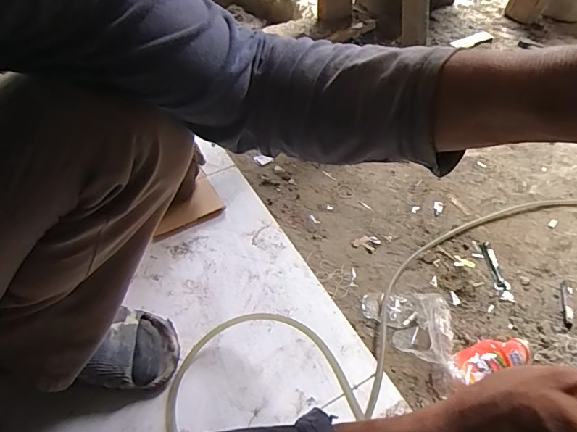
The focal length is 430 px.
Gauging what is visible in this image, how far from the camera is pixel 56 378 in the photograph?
0.540m

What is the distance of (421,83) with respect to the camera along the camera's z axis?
0.244m

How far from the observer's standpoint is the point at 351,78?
0.287 metres

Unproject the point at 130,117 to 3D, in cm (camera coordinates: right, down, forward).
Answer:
(-10.9, -6.7, 29.8)

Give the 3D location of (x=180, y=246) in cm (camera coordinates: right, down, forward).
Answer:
(-19.3, 5.5, 78.1)

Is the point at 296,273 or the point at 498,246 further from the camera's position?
the point at 498,246

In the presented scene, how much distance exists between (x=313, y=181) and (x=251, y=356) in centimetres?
45.8

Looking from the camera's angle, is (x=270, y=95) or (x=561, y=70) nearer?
(x=561, y=70)

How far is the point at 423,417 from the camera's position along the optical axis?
0.245 meters

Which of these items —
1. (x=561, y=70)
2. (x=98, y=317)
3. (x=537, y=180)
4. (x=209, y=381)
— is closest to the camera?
(x=561, y=70)

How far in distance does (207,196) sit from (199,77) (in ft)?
1.891

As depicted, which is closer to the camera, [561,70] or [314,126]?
[561,70]

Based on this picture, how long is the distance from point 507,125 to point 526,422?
14.5 cm

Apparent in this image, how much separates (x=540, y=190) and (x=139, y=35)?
1031mm

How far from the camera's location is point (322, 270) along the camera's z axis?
32.18 inches

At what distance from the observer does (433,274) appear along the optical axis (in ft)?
2.802

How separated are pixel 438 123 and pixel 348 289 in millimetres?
581

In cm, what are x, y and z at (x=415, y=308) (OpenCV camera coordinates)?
(23.0, 16.7, 78.6)

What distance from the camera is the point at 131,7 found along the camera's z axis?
0.259 meters

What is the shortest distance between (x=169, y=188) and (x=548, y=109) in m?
0.289

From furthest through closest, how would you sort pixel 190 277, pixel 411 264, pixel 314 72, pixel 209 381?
pixel 411 264 → pixel 190 277 → pixel 209 381 → pixel 314 72

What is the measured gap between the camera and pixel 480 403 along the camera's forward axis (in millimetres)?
232

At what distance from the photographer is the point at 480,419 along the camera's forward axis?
0.227m
